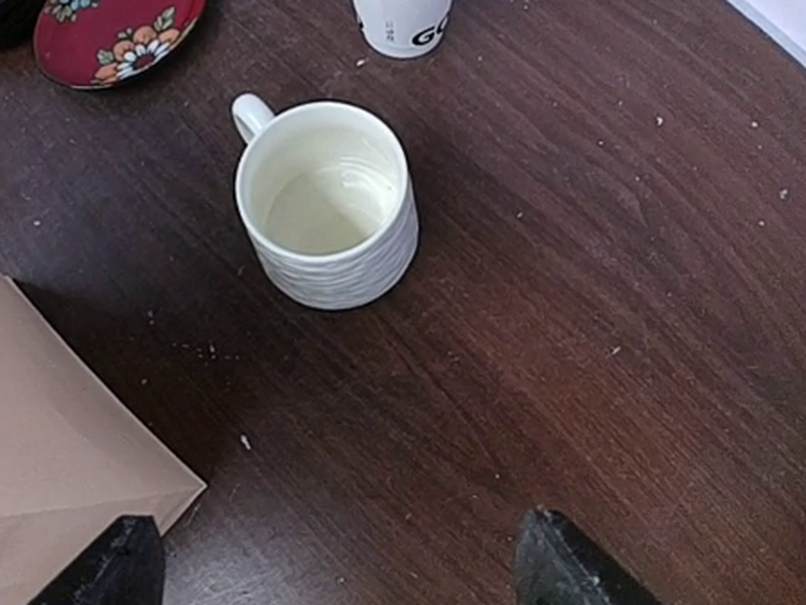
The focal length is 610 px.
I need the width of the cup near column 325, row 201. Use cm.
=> approx. 8.9 cm
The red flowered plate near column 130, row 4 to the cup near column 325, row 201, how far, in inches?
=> approx. 10.2 in
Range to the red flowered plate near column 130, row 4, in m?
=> approx. 0.475 m
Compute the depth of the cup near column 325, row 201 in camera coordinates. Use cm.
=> approx. 37.6 cm
